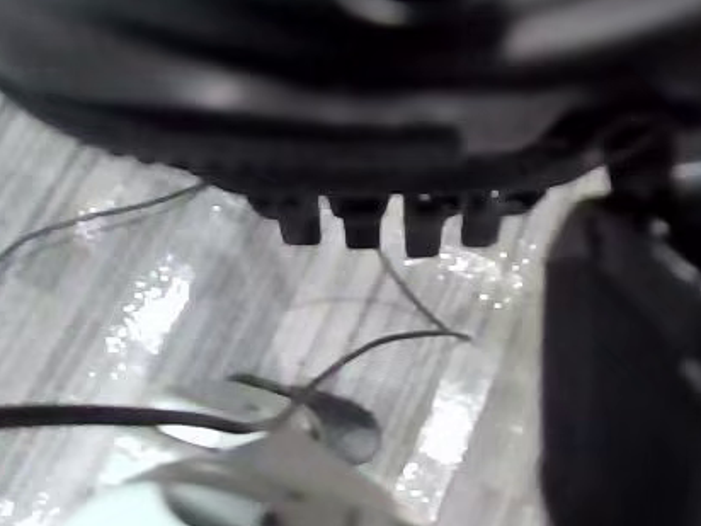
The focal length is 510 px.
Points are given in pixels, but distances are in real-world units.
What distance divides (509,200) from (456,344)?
0.580m

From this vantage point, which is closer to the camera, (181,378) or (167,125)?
(167,125)

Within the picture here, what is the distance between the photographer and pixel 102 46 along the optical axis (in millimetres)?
47

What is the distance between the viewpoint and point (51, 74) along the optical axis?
0.163 feet

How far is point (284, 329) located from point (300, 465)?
0.371m

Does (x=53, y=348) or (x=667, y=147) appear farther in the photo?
(x=53, y=348)

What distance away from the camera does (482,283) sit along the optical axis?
2.181 feet

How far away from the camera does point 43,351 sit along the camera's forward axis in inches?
25.48

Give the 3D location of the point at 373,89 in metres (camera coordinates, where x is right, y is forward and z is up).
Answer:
(0.002, 0.047, 0.016)

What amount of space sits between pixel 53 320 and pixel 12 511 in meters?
0.226

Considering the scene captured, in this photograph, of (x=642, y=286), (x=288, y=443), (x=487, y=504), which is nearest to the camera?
(x=642, y=286)

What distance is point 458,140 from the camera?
1.96 inches

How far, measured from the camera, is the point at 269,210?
9.9 centimetres

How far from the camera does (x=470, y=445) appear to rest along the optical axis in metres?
0.632

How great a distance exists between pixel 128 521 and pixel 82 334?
58.2cm

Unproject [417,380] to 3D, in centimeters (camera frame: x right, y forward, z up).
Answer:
(8.7, 64.3, -15.2)

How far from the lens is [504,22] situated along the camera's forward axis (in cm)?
4.4

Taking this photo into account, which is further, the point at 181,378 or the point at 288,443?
the point at 181,378

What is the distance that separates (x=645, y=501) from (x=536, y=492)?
0.675m

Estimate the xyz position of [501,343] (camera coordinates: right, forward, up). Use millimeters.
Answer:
(199, 653, -106)

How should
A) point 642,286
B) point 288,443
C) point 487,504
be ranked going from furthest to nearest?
point 487,504, point 288,443, point 642,286

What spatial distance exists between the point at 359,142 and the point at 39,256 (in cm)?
72.9

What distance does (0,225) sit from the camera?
675 mm
